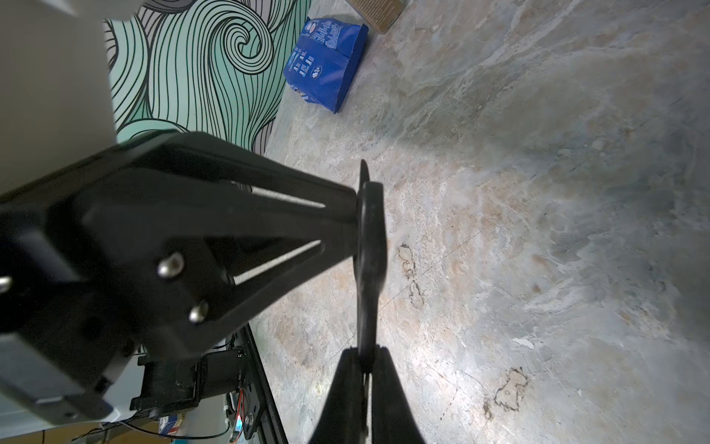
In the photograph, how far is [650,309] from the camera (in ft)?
0.403

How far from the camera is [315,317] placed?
0.316m

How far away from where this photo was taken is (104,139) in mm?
95

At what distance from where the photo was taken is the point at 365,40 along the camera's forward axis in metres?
0.322

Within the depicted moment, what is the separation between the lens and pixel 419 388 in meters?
0.202

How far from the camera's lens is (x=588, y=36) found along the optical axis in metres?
0.156

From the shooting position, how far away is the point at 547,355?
149 mm

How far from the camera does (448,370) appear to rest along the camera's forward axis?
7.41 inches

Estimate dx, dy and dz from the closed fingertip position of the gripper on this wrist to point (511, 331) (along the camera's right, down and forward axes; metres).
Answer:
(0.098, 0.018, 0.068)

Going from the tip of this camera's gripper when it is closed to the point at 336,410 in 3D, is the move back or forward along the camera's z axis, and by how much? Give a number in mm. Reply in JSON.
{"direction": "back", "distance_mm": 30}

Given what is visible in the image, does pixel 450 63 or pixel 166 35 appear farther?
pixel 166 35

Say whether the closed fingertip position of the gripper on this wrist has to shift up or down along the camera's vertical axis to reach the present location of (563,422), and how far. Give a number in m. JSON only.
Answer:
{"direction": "down", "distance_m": 0.056}

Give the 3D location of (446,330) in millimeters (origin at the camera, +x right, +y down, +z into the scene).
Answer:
(66, 81, 194)

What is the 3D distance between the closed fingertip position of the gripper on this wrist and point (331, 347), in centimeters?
21.2

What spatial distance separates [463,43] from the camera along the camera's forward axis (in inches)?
8.64

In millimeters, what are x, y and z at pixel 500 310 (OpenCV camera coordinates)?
(95, 58, 170)

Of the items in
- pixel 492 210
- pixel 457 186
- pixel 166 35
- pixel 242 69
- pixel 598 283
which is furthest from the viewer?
pixel 242 69

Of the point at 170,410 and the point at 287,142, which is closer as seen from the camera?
the point at 170,410

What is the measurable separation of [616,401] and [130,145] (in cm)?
24.9

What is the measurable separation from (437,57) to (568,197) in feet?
0.541

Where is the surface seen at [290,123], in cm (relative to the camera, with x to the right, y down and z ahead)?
(-13.3, -16.7, 46.7)

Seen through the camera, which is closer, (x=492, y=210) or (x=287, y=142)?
(x=492, y=210)

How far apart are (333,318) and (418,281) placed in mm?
123

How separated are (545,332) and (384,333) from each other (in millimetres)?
127

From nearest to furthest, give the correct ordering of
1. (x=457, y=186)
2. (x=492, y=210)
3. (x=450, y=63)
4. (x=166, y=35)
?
1. (x=492, y=210)
2. (x=457, y=186)
3. (x=450, y=63)
4. (x=166, y=35)

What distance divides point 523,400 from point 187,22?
671mm

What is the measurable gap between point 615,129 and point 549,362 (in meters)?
0.131
